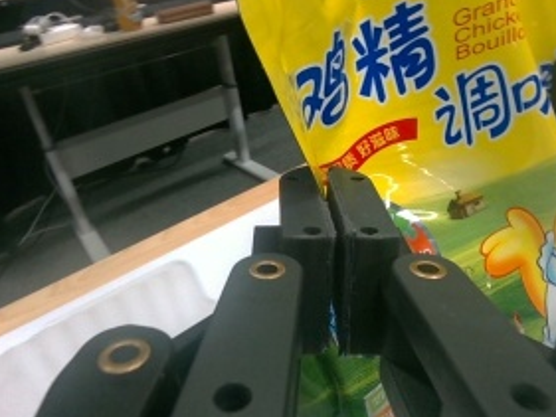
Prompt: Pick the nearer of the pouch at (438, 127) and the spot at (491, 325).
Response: That would be the spot at (491, 325).

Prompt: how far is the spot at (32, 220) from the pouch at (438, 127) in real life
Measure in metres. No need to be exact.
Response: Straight line: 1.92 m.

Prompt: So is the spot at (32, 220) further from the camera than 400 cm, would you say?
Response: No

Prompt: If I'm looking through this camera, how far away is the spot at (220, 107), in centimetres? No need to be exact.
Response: 188 cm, roughly.

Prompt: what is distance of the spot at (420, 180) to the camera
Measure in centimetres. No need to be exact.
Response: I'd estimate 12 cm.

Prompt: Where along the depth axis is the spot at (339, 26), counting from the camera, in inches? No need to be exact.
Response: Estimated at 4 in.

